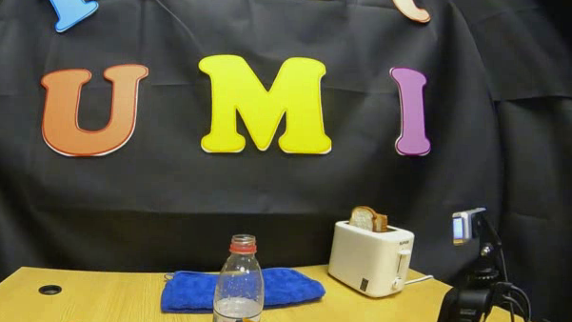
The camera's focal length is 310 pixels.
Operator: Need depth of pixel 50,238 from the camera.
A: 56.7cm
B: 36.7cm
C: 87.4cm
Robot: A
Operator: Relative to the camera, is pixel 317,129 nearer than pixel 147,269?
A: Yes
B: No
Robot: B
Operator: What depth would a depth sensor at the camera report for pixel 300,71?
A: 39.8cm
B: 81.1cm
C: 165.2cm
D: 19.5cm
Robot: B
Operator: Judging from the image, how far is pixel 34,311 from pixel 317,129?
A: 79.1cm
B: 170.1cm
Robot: A
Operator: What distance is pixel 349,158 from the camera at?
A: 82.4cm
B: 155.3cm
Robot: A
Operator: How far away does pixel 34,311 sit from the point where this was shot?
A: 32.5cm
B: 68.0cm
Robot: A
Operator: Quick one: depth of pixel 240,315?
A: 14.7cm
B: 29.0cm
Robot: B
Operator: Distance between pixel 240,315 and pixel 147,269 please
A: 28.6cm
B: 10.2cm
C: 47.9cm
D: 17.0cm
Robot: C
